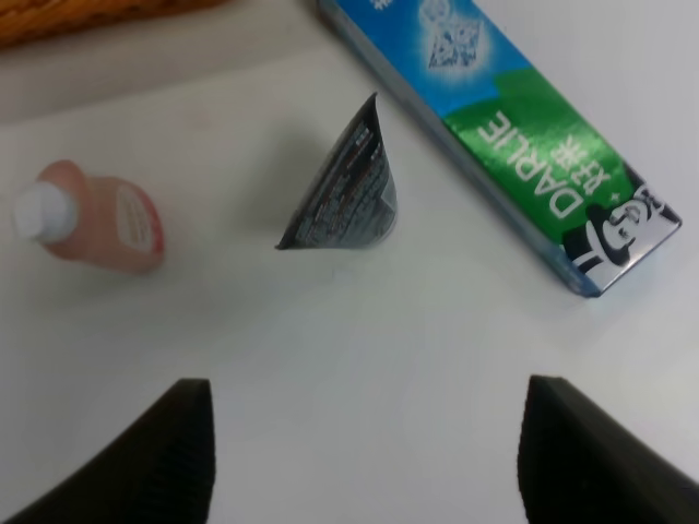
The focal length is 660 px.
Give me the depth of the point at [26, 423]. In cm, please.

about 41.1 centimetres

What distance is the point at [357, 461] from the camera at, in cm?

about 39.2 centimetres

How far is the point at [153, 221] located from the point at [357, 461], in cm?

about 18.8 centimetres

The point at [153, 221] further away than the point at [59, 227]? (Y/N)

Y

